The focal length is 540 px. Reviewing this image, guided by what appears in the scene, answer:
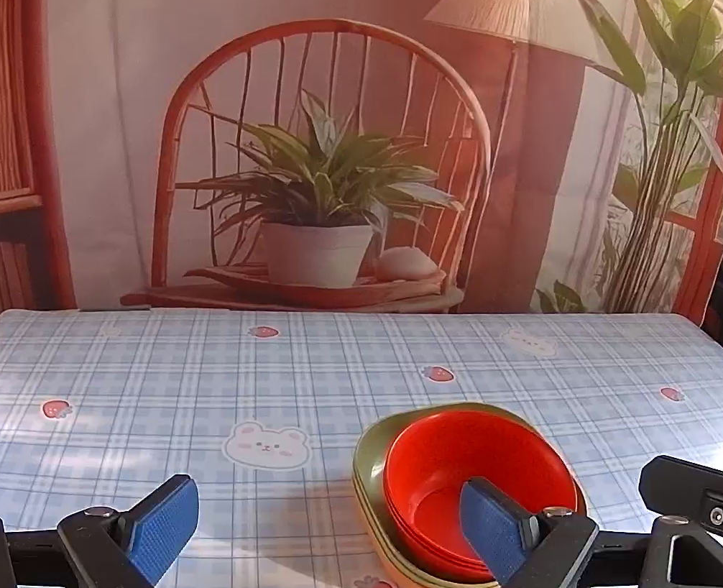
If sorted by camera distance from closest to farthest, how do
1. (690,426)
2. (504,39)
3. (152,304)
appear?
1. (690,426)
2. (504,39)
3. (152,304)

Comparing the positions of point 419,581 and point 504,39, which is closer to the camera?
point 419,581

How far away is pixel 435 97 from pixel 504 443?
44.7 centimetres

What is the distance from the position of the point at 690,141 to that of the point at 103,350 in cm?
86.9

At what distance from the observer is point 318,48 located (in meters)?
0.575

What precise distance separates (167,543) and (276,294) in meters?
0.610

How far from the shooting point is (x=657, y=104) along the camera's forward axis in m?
0.683

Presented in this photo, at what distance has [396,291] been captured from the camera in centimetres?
75.0

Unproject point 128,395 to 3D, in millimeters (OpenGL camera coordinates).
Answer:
(-207, -87, -442)

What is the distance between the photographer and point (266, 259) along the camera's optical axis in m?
0.688

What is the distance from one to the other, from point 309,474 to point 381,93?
1.453 feet

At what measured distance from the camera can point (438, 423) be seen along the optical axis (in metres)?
0.334

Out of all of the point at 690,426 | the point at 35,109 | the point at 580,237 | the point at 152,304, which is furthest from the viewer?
the point at 580,237

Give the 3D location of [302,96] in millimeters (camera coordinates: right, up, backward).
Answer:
(-65, 232, -599)

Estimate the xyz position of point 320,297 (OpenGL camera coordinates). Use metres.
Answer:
(-0.054, -0.004, -0.723)

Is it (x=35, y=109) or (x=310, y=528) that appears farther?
(x=35, y=109)

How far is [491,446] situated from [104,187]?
1.738 ft

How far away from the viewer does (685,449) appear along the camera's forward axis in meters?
0.450

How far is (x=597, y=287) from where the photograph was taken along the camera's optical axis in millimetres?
823

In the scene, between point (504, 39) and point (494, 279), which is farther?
point (494, 279)

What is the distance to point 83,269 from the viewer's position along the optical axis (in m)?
0.637

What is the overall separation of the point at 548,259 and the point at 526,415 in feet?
1.212

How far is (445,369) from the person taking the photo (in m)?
0.532
